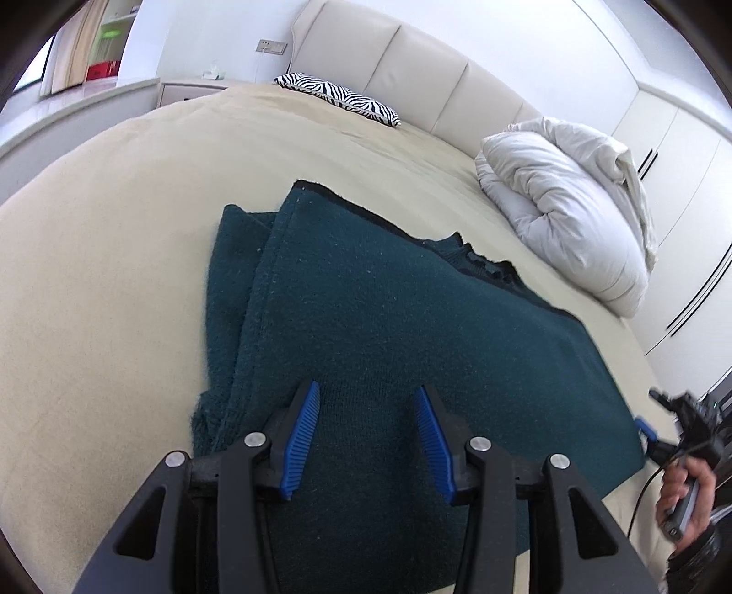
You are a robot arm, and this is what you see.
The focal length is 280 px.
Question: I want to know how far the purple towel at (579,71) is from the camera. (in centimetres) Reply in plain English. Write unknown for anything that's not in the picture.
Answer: unknown

Question: Find a white crumpled duvet. Give the pixel, then the depth in centimetres. Write unknown for anything that's not in the picture.
Answer: (563,210), 44.9 centimeters

Question: Find the depth of pixel (574,166). (in centimetres) Reply in plain English.
Answer: Pixel (574,166) is at a depth of 46.6 centimeters.

Question: Do you have the dark teal knit garment in sight?
Answer: yes

Question: Distance from camera to the zebra-print pillow: does it exceed 40 centimeters? Write unknown for anything that's not in the picture.
Answer: yes

Question: Depth of pixel (420,110) from the viewer, in centimetres? Reply in plain English.
Answer: From the viewpoint of this photo, pixel (420,110) is 120.3 centimeters away.

